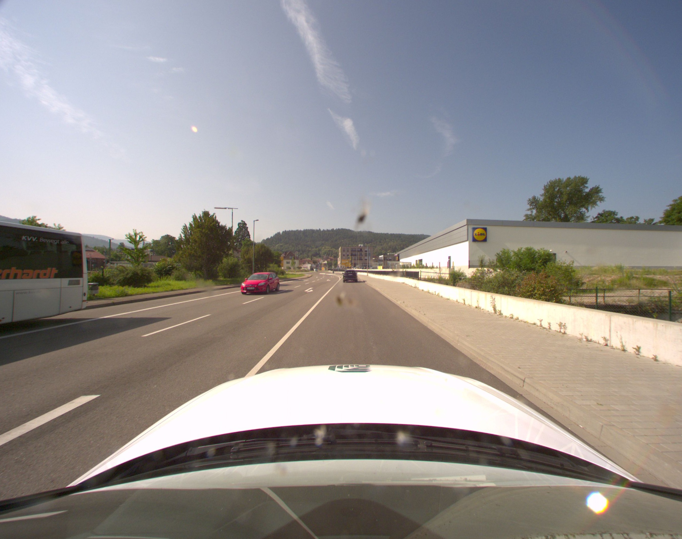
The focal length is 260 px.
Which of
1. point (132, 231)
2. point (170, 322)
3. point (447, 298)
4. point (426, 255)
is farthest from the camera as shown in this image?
point (426, 255)

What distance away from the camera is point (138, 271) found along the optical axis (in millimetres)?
19210

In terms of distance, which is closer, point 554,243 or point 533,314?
point 533,314

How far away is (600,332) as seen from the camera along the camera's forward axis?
4850mm

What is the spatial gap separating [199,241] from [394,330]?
25.4 meters

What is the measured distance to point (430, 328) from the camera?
22.3 feet

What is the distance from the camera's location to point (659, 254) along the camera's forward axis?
3420 centimetres

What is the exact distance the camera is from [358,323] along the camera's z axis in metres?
7.45

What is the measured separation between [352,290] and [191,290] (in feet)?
42.1

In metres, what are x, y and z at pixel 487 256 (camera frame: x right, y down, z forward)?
(19.79, -1.61, 35.58)

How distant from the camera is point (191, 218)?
27.5 meters

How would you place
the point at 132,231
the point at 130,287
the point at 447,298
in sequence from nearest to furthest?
the point at 447,298
the point at 130,287
the point at 132,231

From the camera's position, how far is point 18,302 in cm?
701

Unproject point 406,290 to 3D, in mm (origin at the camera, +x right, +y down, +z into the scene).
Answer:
(4321, 1614, 18218)

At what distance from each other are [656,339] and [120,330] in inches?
450

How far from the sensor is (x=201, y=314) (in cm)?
942

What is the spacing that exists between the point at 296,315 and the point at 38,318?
7.43 m

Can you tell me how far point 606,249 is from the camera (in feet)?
114

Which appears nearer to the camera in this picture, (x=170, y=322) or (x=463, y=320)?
(x=463, y=320)

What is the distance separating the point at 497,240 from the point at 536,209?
54703mm

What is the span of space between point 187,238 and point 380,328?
28163mm

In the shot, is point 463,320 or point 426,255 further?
point 426,255

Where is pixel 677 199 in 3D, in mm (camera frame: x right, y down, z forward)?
(61439, -12501, 47189)
